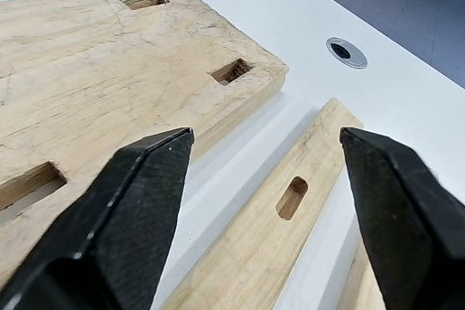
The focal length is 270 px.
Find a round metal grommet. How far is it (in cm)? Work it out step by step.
Position in the image: (343, 50)
Edges: (327, 39), (365, 66)
Span in the image = sqrt((365 - 327)^2 + (66 - 39)^2) = 47 px
Physical span: about 5.8 cm
Depth = focal length * physical span / span in the image = 270 * 5.8 / 47 = 33.3 cm
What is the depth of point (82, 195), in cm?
6.0
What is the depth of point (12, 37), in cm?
14.5
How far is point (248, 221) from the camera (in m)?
0.134
